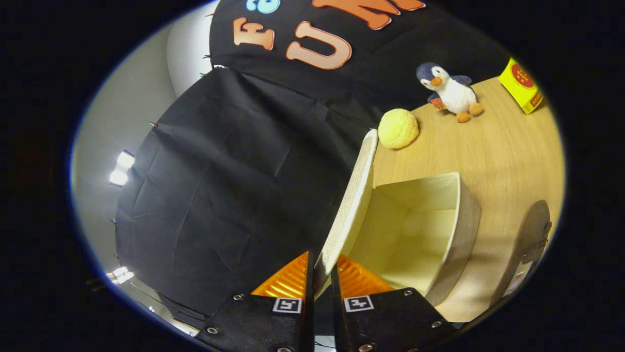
[request] What distance separates the storage box at <447, 234> from the yellow ball at <399, 128>, in centimetres? Round it.
[reply] 43
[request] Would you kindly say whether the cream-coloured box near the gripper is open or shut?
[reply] The cream-coloured box is open, with its lid raised.
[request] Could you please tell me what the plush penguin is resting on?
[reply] The wooden table
[request] Find the distance between the storage box at <447, 234> and the camera. Answer in centimetres. Round it.
[reply] 27
[request] depth of the yellow ball at <399, 128>
Answer in centimetres. Round it.
[reply] 52
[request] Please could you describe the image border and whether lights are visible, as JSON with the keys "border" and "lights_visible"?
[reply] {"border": "black", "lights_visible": true}
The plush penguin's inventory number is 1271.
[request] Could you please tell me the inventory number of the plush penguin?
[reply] 1271
[request] Which lies at the greater depth: the spot at <295, 283> or the spot at <358, 107>?
[reply] spot at <358, 107>
